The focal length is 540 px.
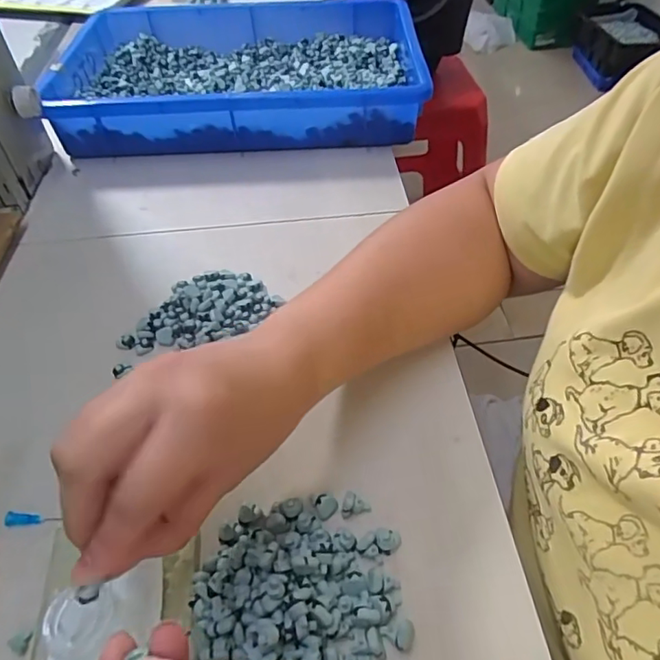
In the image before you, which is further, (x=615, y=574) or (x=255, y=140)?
(x=255, y=140)

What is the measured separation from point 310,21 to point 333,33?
3.1 centimetres

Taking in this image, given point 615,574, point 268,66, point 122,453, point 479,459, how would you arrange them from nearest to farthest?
1. point 122,453
2. point 615,574
3. point 479,459
4. point 268,66

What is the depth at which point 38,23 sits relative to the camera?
808 mm

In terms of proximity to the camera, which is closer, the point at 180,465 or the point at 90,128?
the point at 180,465

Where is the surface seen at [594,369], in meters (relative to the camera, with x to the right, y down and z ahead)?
(0.127, 0.019, 0.258)

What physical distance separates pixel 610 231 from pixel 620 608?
0.173 meters

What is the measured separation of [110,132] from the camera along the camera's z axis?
510mm

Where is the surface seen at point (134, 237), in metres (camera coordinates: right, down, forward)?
(-0.162, -0.078, 0.453)

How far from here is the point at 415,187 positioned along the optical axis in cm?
175.0

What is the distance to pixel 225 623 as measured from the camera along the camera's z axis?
0.244 metres

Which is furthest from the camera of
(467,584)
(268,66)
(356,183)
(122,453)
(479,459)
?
(268,66)

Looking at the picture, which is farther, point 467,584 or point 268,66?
point 268,66

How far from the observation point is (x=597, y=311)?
0.271m

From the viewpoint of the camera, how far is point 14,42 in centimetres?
83.0

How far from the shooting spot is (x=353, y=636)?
0.829ft

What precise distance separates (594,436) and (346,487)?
127 millimetres

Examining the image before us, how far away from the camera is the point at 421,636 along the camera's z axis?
0.249 meters

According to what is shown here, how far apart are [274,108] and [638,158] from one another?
33.1cm

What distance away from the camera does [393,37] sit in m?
0.626

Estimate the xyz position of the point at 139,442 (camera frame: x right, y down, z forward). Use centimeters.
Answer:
(-6.9, 4.1, 20.2)

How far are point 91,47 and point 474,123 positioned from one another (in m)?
0.878

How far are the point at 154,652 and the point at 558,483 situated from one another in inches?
7.41
